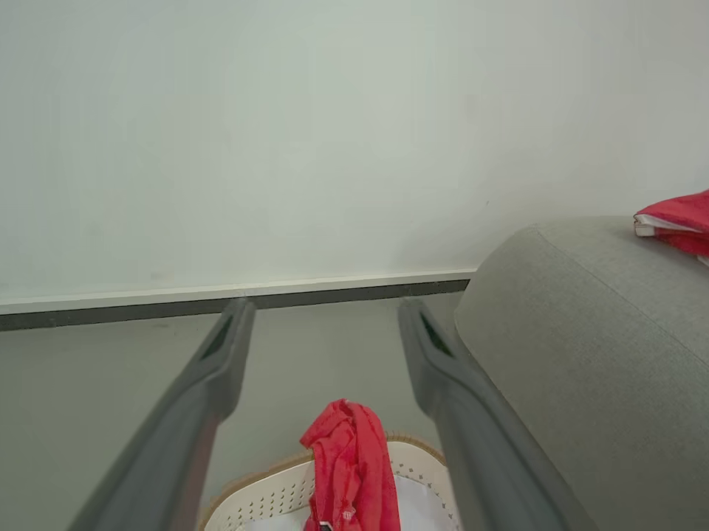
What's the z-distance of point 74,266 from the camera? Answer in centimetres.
56.2
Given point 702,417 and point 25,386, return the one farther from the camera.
point 25,386
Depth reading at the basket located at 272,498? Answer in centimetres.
38.9
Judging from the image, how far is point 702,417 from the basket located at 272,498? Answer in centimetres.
44.8
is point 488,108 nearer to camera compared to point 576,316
no
